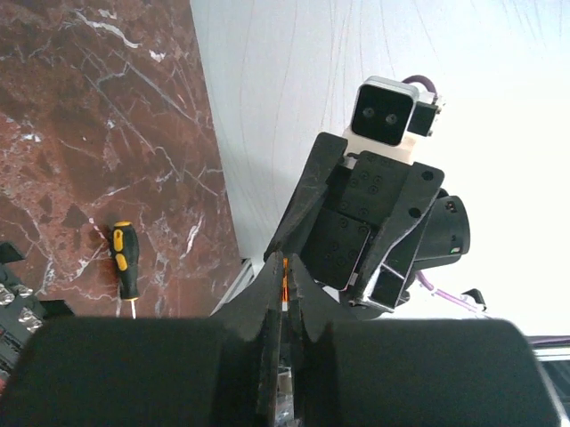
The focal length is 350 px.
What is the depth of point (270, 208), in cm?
81.1
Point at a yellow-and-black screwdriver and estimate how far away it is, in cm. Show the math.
Location: (126, 240)
Endpoints: (125, 221), (125, 300)
Span in the image = 300 − 221 = 79 px
Physical span ≈ 8.3 cm
Distance = focal length × physical span / span in the image = 350 × 8.3 / 79 = 36.8 cm
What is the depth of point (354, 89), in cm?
73.5
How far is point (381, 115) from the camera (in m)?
0.236
